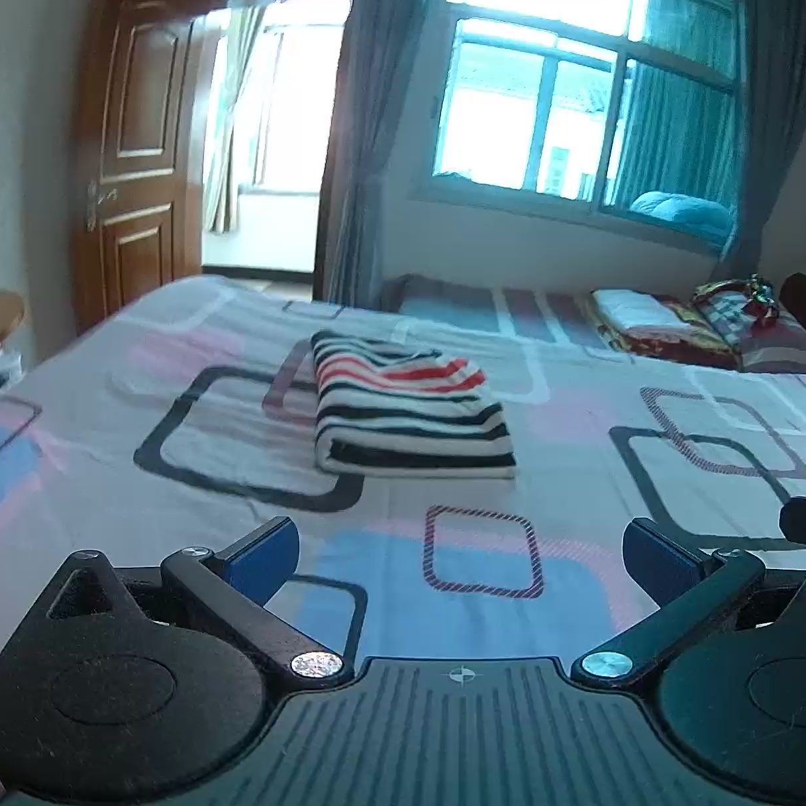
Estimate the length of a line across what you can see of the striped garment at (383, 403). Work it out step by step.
Actual span ≈ 21.7 cm
Edge pixels: (317, 401), (503, 409)
Apparent span = √((503 - 317)² + (409 - 401)²) = 186 px
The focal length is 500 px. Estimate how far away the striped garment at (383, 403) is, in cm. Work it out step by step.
Depth = focal length · actual span / apparent span = 500 · 21.7 / 186 = 58.3 cm
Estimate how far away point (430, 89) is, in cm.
191.4
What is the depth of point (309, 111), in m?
3.096
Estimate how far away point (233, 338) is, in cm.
71.5
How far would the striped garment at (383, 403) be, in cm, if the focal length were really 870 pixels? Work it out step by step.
Depth = focal length · actual span / apparent span = 870 · 21.7 / 186 = 101.5 cm
